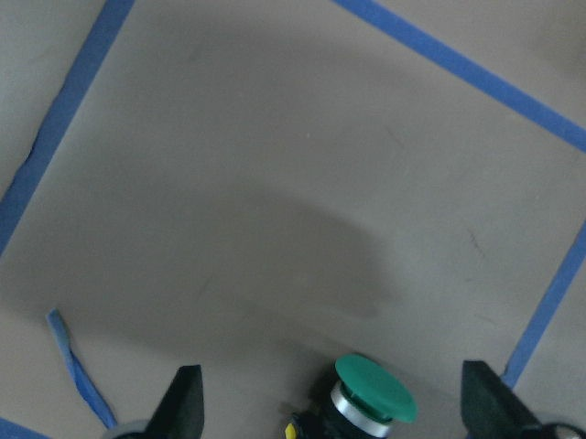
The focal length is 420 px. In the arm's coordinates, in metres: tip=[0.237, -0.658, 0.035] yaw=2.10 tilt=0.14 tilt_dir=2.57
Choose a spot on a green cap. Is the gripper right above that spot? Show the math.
Green cap: pixel (373, 390)
Where the gripper would land: (313, 340)
Offset right in the picture ≈ 0.019 m
Offset up in the picture ≈ -0.011 m
Picture right, in the arm's axes = (cos(yaw), sin(yaw)) = (cos(2.10), sin(2.10)) = (-0.505, 0.863)
Picture up, in the arm's axes = (-sin(yaw), cos(yaw)) = (-0.863, -0.505)
Move = offset right × picture right + offset up × picture up = 0.019 × (-0.505, 0.863) + (-0.011) × (-0.863, -0.505) = (0.000, 0.022) m
New position = tip + move = (0.237, -0.658) + (0.000, 0.022) = (0.237, -0.636) m
Length of the move = √(0.000² + 0.022²) = 0.022 m
Lined up (within 0.02 m)? 0.022 ≥ 0.02, so no
